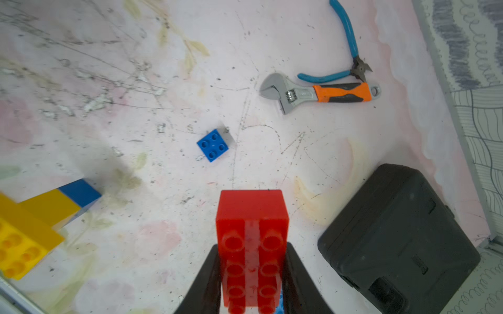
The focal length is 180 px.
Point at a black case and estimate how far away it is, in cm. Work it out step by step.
Position in the image: (394, 230)
Edge pixels: (362, 294), (441, 201)
Apparent size = √((441 − 362)² + (294 − 201)²) = 122 px
True size ≈ 17.9 cm
Depth = focal length × true size ÷ apparent size = 180 × 17.9 ÷ 122 = 26.4 cm
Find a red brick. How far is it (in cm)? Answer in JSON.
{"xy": [251, 217], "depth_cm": 7.7}
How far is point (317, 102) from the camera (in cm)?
27.9
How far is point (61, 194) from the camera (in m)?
0.19
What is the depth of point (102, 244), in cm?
24.4
